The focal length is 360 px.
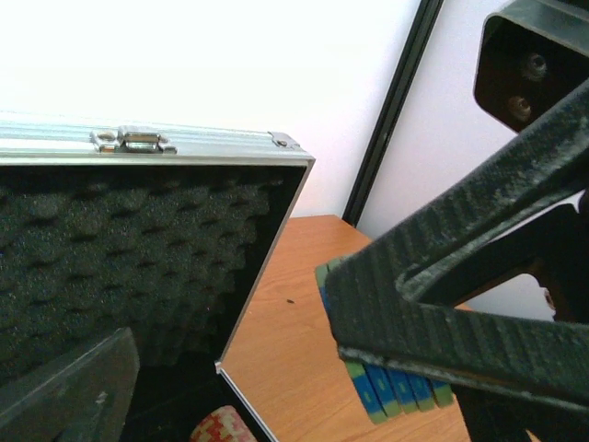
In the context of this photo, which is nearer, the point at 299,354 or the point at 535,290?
the point at 299,354

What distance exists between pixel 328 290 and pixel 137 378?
0.25 meters

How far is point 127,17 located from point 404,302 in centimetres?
47.1

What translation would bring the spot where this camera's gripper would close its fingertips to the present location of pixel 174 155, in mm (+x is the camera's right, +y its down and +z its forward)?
(-49, -63, 55)

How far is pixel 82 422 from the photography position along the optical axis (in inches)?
3.08

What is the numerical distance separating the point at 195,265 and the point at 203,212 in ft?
0.14

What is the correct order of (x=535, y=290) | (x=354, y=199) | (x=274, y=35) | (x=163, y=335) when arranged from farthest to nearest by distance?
1. (x=354, y=199)
2. (x=535, y=290)
3. (x=274, y=35)
4. (x=163, y=335)

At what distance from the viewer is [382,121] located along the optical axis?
30.13 inches

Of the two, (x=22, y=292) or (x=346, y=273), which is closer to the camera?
(x=346, y=273)

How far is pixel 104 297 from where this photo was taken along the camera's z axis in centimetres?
19.7

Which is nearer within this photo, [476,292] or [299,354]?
[476,292]

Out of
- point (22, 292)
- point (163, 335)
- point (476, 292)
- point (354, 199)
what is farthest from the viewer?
point (354, 199)

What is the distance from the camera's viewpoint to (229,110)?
0.54m

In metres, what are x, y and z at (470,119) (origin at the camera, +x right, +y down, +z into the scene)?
(0.326, -0.188, 0.648)

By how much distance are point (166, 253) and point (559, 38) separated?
194mm

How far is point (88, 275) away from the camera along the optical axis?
18.1cm

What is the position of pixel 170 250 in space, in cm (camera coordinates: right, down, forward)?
(-6.9, 1.6, 20.7)

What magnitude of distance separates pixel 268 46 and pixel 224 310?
410 mm

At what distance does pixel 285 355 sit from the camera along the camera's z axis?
39.3 centimetres

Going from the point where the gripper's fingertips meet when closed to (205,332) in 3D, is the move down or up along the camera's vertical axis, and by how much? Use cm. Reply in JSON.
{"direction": "down", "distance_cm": 5.4}

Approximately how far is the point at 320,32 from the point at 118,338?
0.59 meters

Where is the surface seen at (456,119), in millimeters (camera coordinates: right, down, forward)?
(309, -193, 667)

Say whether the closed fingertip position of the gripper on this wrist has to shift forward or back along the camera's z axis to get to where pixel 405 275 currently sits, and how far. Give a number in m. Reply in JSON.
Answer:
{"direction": "back", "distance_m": 0.028}

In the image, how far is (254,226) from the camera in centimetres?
24.1

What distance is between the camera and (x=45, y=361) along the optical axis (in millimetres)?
199

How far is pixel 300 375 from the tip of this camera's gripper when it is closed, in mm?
304

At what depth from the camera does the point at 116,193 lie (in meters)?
0.16
